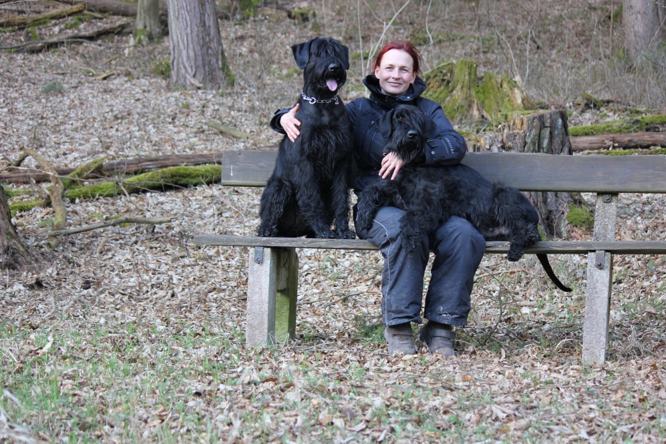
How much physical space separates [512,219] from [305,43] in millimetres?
1614

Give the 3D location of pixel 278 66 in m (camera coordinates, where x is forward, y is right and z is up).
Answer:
(25.05, -1.08, 3.09)

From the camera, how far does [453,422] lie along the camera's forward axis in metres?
5.34

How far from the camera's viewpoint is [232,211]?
13633 mm

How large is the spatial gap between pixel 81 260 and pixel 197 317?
2.25 m

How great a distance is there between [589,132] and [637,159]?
662cm

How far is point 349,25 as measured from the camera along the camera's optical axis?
2909 centimetres

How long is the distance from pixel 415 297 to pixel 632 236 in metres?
4.71

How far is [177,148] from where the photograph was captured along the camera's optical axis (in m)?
16.9

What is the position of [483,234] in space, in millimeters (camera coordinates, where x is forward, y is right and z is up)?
(7691, 917, -77)

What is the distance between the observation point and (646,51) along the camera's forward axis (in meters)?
20.5

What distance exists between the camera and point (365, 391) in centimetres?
605

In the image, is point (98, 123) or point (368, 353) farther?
point (98, 123)

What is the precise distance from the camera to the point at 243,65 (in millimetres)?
23969

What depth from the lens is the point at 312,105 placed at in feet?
24.8

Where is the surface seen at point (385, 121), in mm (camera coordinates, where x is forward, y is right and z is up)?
(7648, 320, 612)

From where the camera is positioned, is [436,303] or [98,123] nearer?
[436,303]

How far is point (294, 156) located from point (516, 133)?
358 cm

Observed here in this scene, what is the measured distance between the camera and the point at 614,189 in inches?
316

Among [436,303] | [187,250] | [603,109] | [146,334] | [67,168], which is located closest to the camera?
[436,303]

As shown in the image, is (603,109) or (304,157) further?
(603,109)

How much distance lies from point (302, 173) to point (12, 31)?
21774 mm

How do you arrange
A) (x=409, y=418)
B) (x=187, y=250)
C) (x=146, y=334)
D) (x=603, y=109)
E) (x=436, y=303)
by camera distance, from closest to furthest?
(x=409, y=418) < (x=436, y=303) < (x=146, y=334) < (x=187, y=250) < (x=603, y=109)
